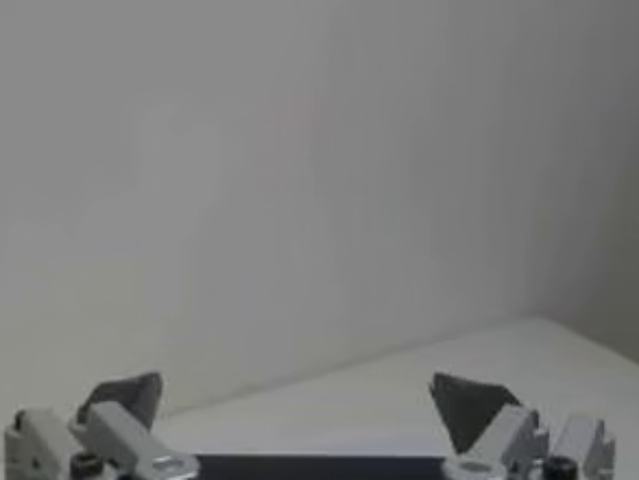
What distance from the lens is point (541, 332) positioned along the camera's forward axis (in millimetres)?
623

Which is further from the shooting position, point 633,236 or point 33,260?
point 633,236

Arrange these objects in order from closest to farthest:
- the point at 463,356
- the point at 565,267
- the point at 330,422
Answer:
the point at 330,422, the point at 463,356, the point at 565,267

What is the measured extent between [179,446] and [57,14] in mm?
349

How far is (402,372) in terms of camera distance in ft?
1.97

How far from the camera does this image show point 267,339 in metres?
0.62

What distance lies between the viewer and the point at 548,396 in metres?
0.51

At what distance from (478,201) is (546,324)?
11.9 centimetres

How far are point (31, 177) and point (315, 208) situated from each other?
9.17 inches

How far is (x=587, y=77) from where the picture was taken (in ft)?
2.11

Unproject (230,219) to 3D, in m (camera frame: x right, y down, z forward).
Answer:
(-0.075, -0.017, 0.598)

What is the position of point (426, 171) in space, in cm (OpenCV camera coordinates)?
(9.0, -5.9, 62.6)

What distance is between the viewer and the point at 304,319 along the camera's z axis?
0.62 meters

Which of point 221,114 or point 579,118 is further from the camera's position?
point 579,118

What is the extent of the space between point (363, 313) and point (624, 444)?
9.85 inches

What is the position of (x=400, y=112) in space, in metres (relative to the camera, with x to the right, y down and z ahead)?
(0.067, -0.107, 0.612)

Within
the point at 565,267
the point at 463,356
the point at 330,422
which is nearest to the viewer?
the point at 330,422

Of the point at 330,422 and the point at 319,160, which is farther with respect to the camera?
the point at 319,160

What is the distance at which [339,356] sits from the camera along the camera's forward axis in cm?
63.6

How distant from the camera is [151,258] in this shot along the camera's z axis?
0.59 m

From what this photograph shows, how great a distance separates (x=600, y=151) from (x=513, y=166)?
83 mm

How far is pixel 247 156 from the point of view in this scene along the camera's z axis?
592mm

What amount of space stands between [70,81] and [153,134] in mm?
77
